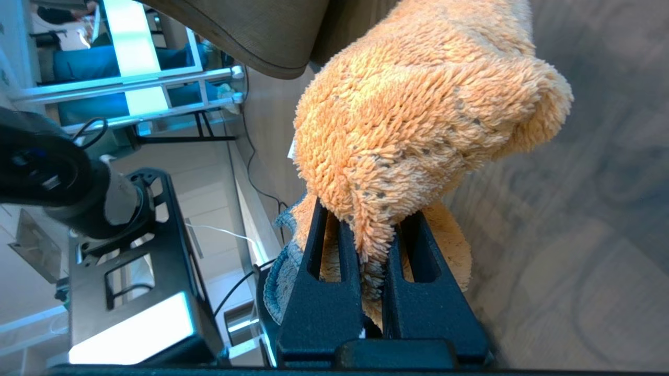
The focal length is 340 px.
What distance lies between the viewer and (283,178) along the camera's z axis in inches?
46.08

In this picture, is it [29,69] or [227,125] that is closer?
[29,69]

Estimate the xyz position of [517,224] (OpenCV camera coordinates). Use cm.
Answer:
(18.4, 3.6, 34.1)

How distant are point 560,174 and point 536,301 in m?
0.148

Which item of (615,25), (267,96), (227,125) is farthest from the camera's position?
(227,125)

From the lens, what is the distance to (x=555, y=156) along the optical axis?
28.5 cm

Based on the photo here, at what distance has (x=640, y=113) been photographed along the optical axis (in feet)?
0.735

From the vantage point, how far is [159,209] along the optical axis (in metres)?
0.481

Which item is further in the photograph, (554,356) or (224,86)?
(224,86)

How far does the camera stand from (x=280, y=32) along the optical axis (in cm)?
46.9

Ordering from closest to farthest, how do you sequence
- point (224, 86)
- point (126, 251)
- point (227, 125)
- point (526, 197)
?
point (526, 197), point (126, 251), point (224, 86), point (227, 125)

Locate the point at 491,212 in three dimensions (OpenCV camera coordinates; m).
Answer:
(0.169, 0.025, 0.369)

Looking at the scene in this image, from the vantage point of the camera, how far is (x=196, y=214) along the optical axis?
2.698 m

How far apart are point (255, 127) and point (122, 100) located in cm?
55.1

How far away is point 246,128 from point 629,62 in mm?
1542

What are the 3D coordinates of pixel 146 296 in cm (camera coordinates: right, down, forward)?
(-22.7, 12.7, 39.8)

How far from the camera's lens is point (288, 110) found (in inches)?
36.32

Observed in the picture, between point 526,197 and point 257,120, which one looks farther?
point 257,120

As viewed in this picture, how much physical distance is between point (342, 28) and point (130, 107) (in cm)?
115.3

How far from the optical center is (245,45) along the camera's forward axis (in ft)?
1.552

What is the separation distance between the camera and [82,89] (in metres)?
1.133

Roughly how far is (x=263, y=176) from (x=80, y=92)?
0.722 m

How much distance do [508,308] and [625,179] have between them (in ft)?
0.678
